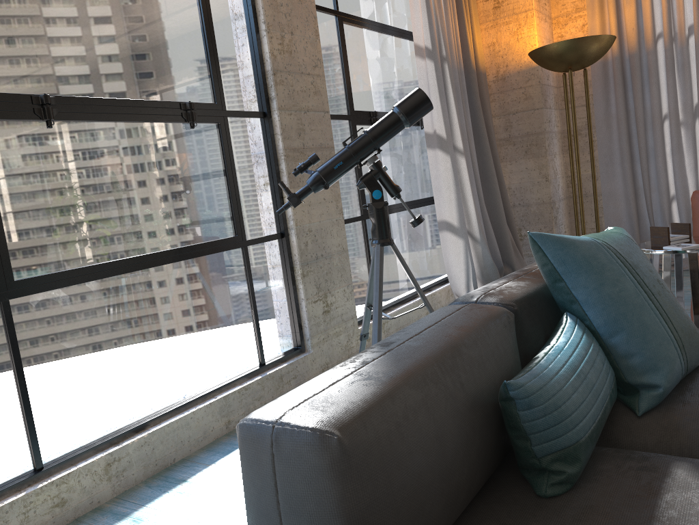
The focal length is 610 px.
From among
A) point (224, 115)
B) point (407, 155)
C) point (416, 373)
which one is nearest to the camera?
point (416, 373)

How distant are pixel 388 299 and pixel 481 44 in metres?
2.36

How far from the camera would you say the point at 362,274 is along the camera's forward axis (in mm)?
3810

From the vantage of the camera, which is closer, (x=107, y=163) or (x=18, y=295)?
(x=18, y=295)

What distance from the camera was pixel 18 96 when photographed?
2.07 m

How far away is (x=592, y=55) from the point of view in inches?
170

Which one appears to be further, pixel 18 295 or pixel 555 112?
pixel 555 112

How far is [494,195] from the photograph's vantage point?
4.75 metres

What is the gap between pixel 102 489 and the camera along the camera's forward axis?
2206 millimetres

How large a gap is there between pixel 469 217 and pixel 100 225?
9.24 ft

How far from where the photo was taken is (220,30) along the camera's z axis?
287 centimetres

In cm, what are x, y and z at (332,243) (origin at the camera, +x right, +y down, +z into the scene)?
(-9, -11, 344)

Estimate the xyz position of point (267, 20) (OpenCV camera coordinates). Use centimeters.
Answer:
(-41, -122, 305)

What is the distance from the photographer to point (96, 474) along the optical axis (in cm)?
219

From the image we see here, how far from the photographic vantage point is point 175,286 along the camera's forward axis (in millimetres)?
2599

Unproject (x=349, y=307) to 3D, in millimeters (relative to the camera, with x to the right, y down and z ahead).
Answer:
(2, 266, 3552)

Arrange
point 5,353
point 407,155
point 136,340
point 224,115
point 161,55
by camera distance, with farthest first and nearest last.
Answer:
1. point 407,155
2. point 224,115
3. point 161,55
4. point 136,340
5. point 5,353

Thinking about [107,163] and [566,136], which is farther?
[566,136]

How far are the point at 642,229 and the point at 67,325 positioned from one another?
4.60 m

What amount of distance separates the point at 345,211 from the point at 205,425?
5.18 feet

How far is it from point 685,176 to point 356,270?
2.93 metres

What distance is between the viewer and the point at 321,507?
2.87 feet

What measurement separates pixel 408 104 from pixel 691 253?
1277mm
